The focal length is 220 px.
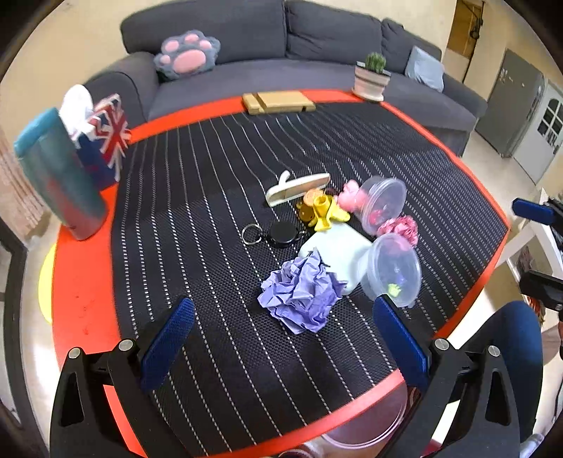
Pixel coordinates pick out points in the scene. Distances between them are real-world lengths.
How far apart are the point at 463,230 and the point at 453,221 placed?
0.072 feet

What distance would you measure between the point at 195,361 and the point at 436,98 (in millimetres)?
1462

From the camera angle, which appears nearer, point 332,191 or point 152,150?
point 332,191

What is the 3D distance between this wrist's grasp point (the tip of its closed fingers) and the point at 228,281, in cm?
6.3

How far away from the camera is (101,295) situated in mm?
152

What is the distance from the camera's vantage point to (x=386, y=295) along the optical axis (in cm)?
10.3

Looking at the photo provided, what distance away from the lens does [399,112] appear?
1.405 ft

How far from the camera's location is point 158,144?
11.04 inches

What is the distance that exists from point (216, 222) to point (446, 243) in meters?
0.27

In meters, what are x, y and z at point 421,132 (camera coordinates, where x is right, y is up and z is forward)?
(0.311, 0.239, 0.376)

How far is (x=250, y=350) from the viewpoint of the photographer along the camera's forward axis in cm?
14.5

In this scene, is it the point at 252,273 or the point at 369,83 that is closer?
the point at 252,273

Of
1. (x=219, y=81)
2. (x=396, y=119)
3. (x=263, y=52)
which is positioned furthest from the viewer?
(x=263, y=52)

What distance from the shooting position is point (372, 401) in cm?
12.3

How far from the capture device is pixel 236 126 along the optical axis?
31.0cm

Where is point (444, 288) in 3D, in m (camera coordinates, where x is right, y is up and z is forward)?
(0.168, -0.053, 0.177)

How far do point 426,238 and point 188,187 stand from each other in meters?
0.28

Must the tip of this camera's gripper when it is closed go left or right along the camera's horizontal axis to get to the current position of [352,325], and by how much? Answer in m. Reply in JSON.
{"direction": "right", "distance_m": 0.055}

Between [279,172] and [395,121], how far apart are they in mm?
346

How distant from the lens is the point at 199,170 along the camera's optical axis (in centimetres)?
24.7

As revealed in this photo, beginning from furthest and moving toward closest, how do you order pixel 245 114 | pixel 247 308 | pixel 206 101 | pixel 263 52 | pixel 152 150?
pixel 263 52 → pixel 206 101 → pixel 245 114 → pixel 152 150 → pixel 247 308

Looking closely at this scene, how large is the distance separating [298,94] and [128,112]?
45.4 cm

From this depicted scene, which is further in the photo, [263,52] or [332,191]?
[263,52]

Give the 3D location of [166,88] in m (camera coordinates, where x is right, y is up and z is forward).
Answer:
(-0.429, 0.552, 0.566)

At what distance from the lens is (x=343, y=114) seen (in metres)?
0.37

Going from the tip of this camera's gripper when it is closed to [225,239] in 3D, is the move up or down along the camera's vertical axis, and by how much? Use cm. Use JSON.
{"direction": "up", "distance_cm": 3.4}

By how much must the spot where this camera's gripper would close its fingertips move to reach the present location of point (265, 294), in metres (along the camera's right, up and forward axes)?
(-0.011, 0.000, 0.002)
